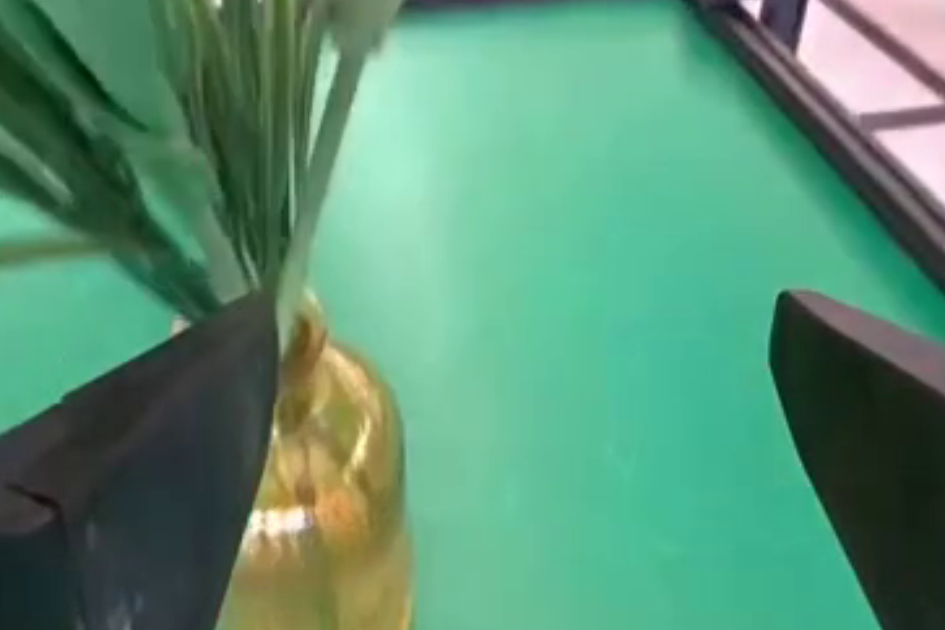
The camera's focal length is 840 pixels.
Measured against the claw, the yellow vase at <316, 618> lies left.
Measured in the wrist cam image, the yellow vase at <316, 618>'s vertical distance from the end effector's aim line is 113mm down.
Moving straight along its axis, the tool tip reaches the level of the yellow vase at <316, 618> after 62mm.
